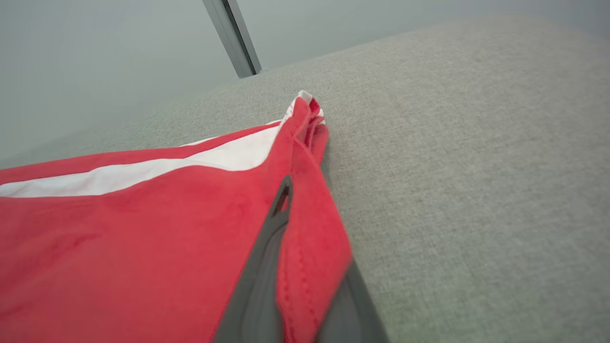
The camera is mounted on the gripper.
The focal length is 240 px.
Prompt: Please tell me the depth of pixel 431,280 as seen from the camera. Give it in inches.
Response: Pixel 431,280 appears at a camera distance of 3.9 inches.

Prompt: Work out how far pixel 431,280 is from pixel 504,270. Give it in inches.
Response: Between pixel 431,280 and pixel 504,270, the distance is 1.2 inches.

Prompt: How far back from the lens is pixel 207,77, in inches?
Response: Pixel 207,77 sits 23.0 inches from the camera.

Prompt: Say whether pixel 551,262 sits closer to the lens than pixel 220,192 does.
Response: Yes.

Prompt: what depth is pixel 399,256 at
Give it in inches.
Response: In camera coordinates, pixel 399,256 has a depth of 4.3 inches.

